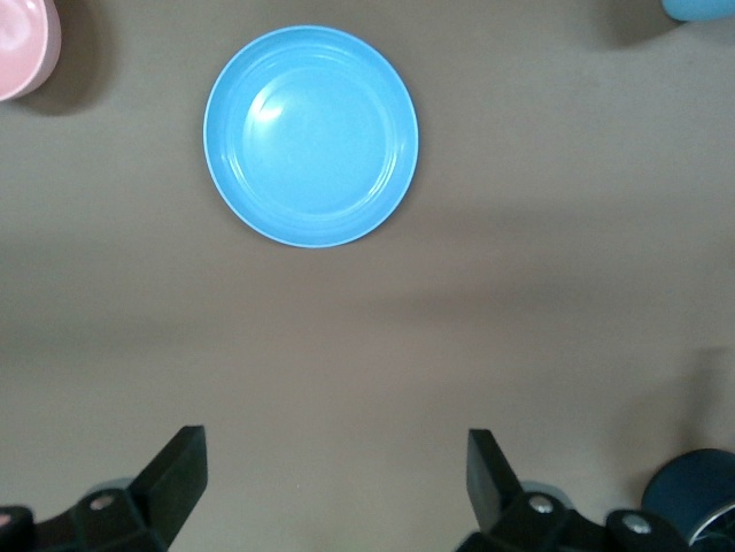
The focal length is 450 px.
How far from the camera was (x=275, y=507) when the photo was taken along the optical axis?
55.7cm

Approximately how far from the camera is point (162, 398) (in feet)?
1.652

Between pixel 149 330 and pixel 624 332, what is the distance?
0.538 metres

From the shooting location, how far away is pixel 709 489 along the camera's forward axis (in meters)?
0.521

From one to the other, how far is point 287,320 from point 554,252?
300mm

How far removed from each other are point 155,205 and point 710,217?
0.590 m

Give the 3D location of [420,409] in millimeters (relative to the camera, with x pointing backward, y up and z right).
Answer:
(-529, -157, 60)

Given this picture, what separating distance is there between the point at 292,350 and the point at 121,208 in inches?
8.96

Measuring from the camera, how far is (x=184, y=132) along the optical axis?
0.426 metres

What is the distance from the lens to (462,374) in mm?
518

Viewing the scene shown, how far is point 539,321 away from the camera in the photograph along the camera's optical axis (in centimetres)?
50.5

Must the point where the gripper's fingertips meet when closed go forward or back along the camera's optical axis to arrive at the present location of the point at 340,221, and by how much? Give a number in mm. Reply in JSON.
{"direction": "forward", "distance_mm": 284}

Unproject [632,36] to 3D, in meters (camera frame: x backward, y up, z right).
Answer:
(-0.426, 0.234, 0.253)

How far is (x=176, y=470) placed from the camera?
0.415 ft

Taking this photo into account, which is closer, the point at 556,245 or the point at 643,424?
the point at 556,245

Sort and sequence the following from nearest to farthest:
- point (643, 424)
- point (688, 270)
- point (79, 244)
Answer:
point (79, 244) < point (688, 270) < point (643, 424)

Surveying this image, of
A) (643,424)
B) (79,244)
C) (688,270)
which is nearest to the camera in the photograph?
(79,244)

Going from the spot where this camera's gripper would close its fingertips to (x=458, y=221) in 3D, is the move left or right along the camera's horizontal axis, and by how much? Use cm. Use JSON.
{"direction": "right", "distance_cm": 10.3}

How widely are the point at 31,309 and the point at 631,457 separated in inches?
28.75

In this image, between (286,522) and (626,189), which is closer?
(626,189)

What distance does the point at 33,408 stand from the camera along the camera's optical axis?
0.498m

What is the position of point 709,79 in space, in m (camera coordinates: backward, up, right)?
(-0.442, 0.198, 0.340)

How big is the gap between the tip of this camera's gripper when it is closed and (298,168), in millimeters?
324

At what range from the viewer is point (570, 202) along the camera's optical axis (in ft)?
1.537

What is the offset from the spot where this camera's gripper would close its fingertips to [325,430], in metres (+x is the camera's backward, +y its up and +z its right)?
(-0.365, -0.122, -0.043)

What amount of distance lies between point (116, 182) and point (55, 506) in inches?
16.08
